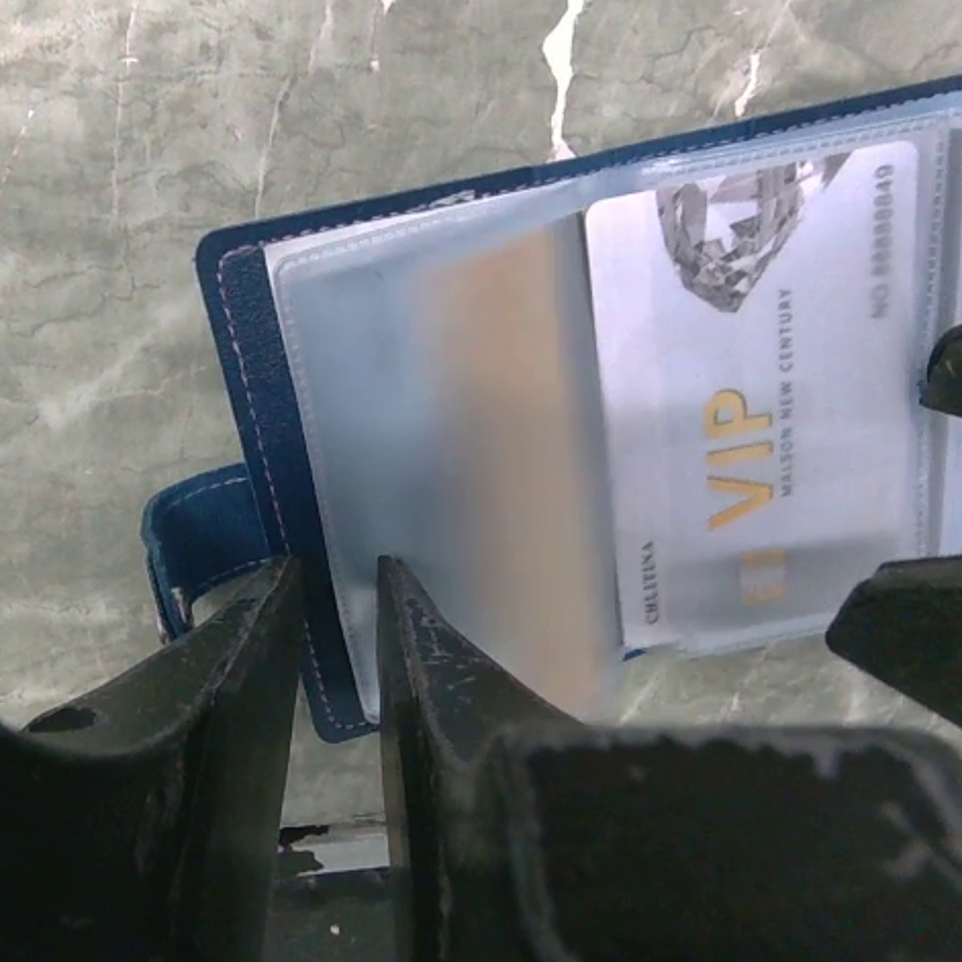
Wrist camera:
> Which side of the image has the white credit card seen at (760,303) in it, right or left?
right
> To shove the white credit card seen at (760,303) toward the middle of the image, which side of it do you press on, left or right?
right
